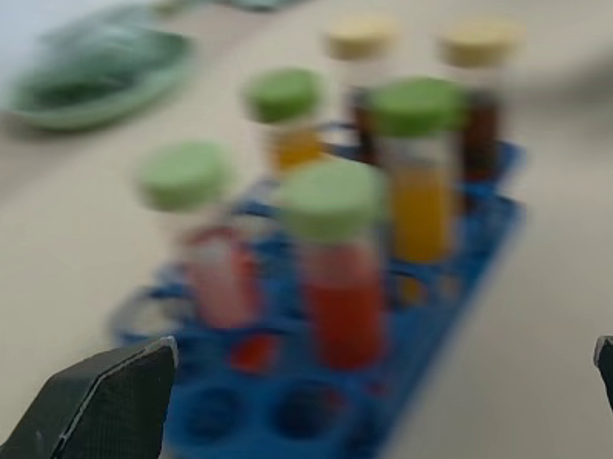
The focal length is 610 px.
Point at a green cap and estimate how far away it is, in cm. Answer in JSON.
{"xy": [187, 176], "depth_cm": 22.3}
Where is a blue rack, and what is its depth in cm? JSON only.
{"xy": [262, 448], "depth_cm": 21.0}
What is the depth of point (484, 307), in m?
0.307
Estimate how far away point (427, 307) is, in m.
0.277
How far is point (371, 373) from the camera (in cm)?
23.9
